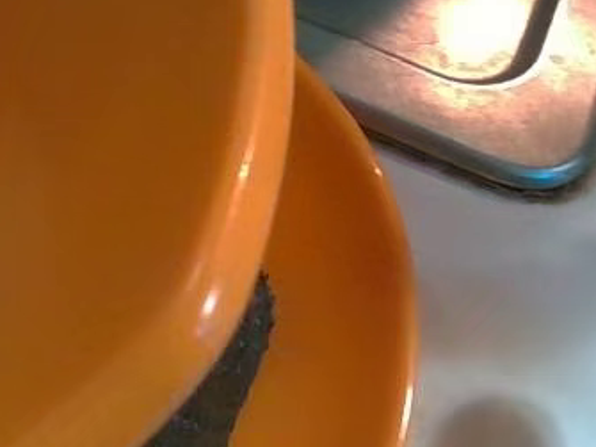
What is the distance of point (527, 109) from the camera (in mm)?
155

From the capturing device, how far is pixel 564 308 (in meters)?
0.14

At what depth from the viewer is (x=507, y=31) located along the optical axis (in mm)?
167

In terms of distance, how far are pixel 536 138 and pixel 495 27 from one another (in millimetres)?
32

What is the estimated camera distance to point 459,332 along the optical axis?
132mm

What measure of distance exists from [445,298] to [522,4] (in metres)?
0.08

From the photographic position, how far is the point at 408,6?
0.544 ft

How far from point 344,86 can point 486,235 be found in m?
0.04

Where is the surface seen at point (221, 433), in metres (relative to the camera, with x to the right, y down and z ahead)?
(-0.008, 0.023, 0.079)

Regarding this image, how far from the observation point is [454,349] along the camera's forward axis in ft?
0.43

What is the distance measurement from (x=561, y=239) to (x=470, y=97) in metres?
0.04

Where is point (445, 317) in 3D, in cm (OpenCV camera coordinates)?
(2.8, 1.8, 13.3)

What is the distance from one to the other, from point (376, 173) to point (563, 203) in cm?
6.5

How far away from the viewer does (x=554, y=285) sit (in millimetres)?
142

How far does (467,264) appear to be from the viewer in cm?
14.1

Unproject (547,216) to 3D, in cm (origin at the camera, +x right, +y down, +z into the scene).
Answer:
(5.5, -0.2, 15.1)

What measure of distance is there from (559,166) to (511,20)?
42 mm

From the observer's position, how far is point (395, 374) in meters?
0.10
